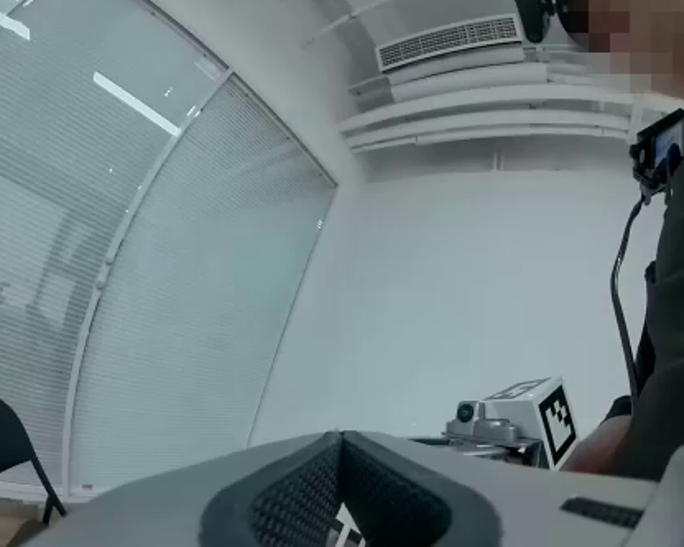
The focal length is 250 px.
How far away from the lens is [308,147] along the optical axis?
175.3 cm

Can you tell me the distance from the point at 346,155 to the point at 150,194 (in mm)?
1618

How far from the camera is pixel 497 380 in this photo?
112.3 centimetres

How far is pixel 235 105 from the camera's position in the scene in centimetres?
133.3

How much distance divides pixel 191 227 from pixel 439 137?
181.8 cm

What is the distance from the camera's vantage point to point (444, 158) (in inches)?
79.88

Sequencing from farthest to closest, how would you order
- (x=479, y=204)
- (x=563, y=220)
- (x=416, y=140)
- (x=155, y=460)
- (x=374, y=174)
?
(x=374, y=174), (x=416, y=140), (x=479, y=204), (x=563, y=220), (x=155, y=460)

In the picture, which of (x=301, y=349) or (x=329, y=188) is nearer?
(x=301, y=349)

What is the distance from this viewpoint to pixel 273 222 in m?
1.601

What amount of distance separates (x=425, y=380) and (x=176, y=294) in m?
1.431

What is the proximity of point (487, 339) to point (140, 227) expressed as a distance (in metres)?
1.871

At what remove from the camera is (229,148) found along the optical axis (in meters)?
1.323

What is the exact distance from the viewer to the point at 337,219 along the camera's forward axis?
207.9 centimetres

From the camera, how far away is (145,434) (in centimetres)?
90.3

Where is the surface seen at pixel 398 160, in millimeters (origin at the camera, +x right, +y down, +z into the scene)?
(529, -1085, 2277)

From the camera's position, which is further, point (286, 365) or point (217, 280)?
point (286, 365)

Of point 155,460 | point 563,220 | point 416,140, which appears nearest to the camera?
point 155,460

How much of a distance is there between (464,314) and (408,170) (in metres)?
1.424

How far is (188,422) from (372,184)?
231.0 centimetres

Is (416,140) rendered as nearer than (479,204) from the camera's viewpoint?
No

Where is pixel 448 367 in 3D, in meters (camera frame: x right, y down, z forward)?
(0.610, 0.521, 1.277)

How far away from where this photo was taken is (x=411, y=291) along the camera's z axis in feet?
5.226

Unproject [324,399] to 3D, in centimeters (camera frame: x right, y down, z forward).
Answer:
(-11.8, 84.8, 151.7)
